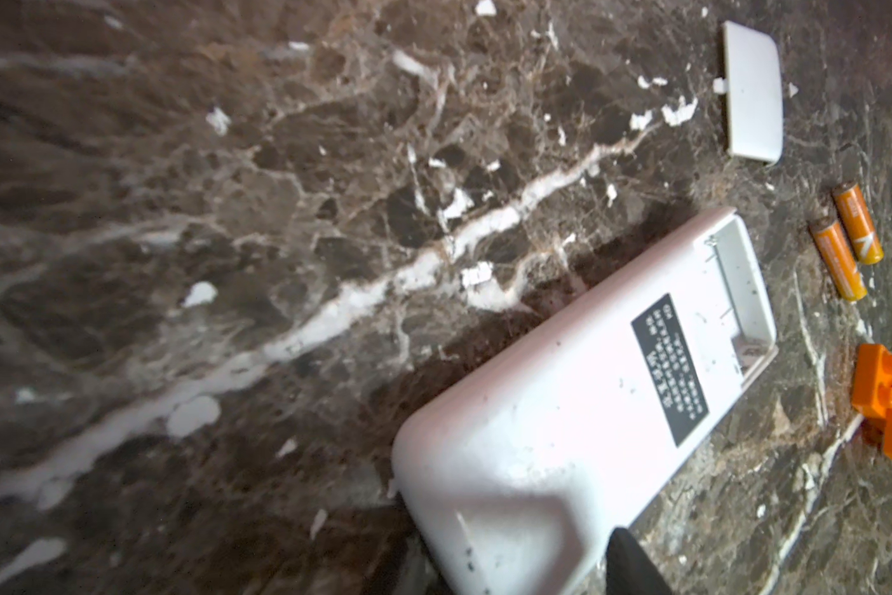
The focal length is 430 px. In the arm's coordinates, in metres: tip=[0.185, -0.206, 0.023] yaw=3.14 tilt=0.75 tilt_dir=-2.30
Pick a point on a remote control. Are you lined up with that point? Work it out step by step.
Remote control: pixel (580, 414)
Spot straight below the gripper: (506, 555)
Error right in the picture ≈ 0.016 m
Error up in the picture ≈ 0.028 m
Picture right, in the arm's axes = (cos(yaw), sin(yaw)) = (cos(3.14), sin(3.14)) = (-1.000, 0.002)
Picture up, in the arm's axes = (-sin(yaw), cos(yaw)) = (-0.002, -1.000)
Move = error right × picture right + error up × picture up = 0.016 × (-1.000, 0.002) + 0.028 × (-0.002, -1.000) = (-0.016, -0.028) m
New position = tip + move = (0.185, -0.206) + (-0.016, -0.028) = (0.169, -0.234) m
Distance to move = √((-0.016)² + (-0.028)²) = 0.032 m
Lined up (within 0.02 m)? 0.032 ≥ 0.02, so no
